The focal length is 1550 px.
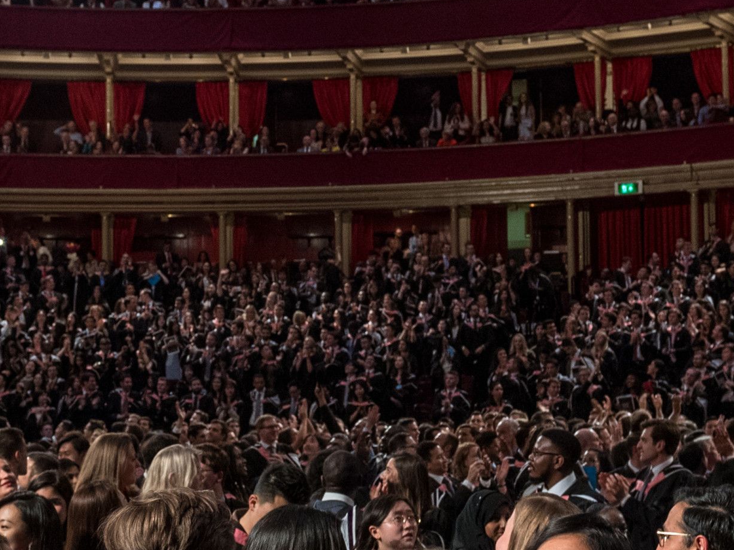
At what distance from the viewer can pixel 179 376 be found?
995 inches

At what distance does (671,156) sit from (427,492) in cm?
2298

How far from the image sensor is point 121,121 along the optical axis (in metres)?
36.3

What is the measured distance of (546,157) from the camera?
32.2 metres

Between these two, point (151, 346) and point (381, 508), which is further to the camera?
point (151, 346)

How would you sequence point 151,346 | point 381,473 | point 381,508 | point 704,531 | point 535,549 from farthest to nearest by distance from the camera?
point 151,346
point 381,473
point 381,508
point 704,531
point 535,549

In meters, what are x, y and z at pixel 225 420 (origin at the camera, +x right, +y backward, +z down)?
(-1.69, -18.40, 1.74)

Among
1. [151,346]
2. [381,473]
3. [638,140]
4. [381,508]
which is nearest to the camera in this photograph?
[381,508]

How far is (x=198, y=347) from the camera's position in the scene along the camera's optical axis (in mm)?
25743

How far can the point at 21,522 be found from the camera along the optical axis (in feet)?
19.3

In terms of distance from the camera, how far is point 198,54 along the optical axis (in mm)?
34537

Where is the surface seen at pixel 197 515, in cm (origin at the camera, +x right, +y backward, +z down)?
(-42, -381, 59)

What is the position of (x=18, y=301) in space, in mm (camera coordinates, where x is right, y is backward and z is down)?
(-6176, -27338, 474)

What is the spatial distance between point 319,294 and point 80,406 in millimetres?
5578

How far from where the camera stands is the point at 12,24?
110 feet

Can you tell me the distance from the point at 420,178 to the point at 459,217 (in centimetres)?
140

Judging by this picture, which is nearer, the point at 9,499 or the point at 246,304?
the point at 9,499

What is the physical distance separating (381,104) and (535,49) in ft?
13.2

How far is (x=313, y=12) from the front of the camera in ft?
112

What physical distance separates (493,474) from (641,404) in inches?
332

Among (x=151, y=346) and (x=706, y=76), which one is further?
(x=706, y=76)

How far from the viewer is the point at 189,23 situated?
112ft

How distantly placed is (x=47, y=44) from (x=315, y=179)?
21.6 feet
